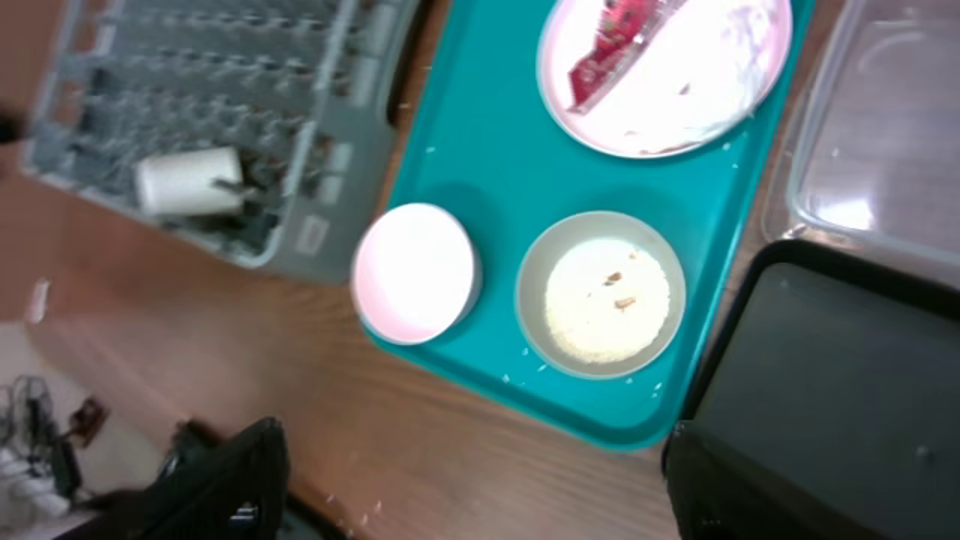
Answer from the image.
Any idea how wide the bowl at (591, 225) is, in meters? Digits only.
0.122
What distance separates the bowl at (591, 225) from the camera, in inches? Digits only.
14.8
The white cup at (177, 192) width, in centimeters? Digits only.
6.3
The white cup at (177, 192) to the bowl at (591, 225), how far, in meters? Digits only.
0.407
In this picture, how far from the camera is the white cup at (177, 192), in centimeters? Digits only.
48.6
